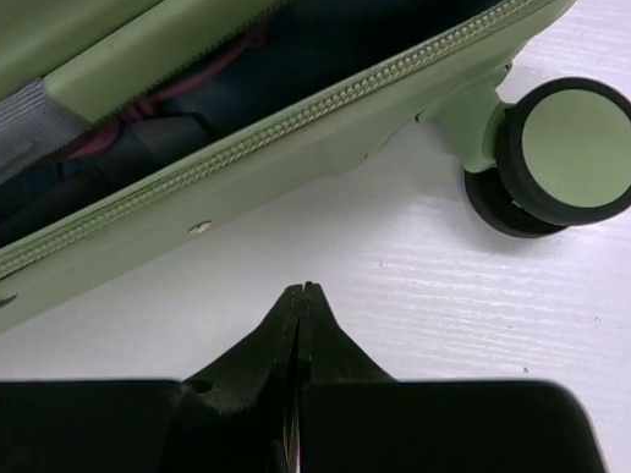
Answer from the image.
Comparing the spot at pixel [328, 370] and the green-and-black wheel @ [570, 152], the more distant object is the green-and-black wheel @ [570, 152].
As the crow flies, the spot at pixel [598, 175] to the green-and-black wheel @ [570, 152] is 13 millimeters.
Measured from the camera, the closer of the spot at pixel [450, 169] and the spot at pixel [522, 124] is the spot at pixel [522, 124].
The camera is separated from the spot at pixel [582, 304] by 214 millimeters.
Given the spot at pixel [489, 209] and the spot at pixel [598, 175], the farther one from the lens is the spot at pixel [489, 209].
